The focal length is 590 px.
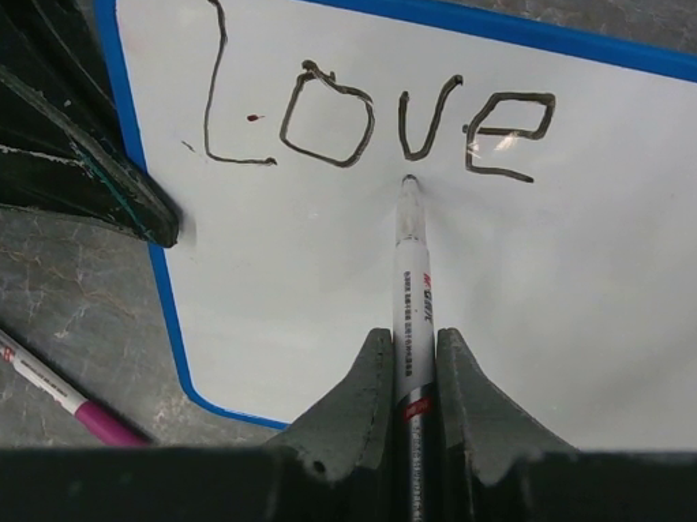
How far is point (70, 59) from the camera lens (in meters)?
0.20

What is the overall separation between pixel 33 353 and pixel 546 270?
0.28m

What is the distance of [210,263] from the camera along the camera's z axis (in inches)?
9.05

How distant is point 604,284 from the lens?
0.19m

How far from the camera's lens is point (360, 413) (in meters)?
0.09

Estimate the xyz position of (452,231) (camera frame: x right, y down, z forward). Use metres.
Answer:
(0.034, -0.010, 0.189)

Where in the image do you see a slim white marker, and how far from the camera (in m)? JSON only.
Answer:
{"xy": [411, 259], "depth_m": 0.136}

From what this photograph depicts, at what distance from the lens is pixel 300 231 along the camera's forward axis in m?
0.21

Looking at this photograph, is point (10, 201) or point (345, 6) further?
point (10, 201)

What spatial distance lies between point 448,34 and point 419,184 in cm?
4.7

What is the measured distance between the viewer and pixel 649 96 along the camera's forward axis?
5.64 inches

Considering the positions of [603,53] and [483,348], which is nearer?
[603,53]

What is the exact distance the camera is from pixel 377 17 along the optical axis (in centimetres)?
15.2

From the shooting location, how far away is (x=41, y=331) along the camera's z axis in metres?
0.34

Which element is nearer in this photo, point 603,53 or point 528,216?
point 603,53

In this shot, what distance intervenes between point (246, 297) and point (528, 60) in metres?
0.14

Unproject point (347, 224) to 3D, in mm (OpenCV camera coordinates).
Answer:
(0, -12, 199)
